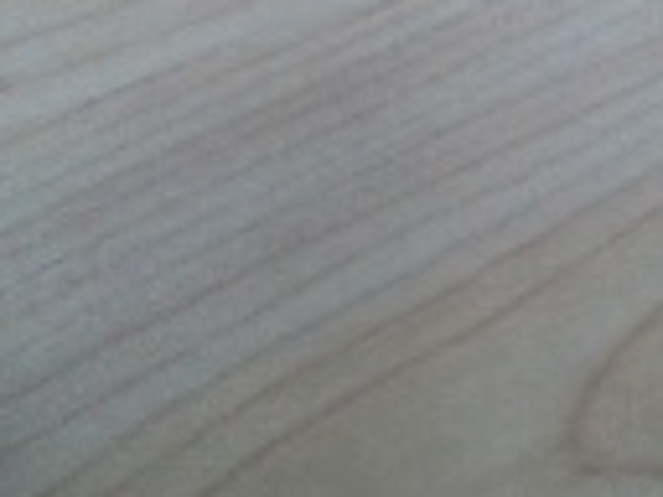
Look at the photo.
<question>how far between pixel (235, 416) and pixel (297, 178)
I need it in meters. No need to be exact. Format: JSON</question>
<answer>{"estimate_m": 0.02}</answer>
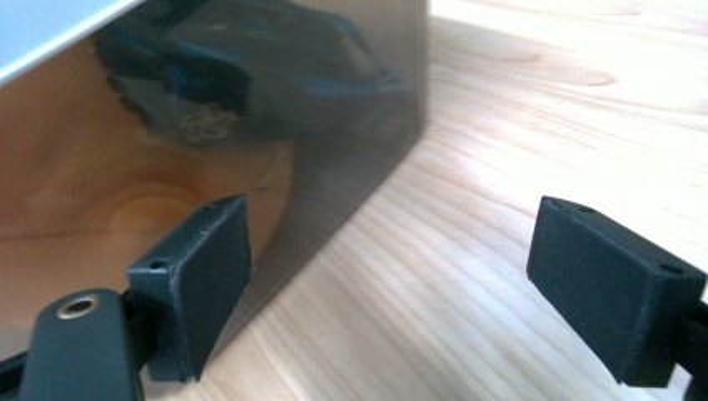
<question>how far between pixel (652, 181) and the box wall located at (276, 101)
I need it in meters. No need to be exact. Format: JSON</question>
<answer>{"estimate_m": 0.15}</answer>
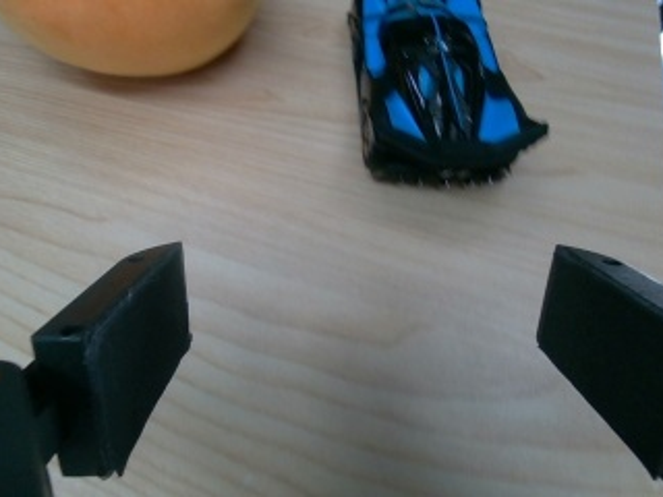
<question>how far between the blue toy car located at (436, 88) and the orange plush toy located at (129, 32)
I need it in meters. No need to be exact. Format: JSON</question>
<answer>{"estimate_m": 0.13}</answer>
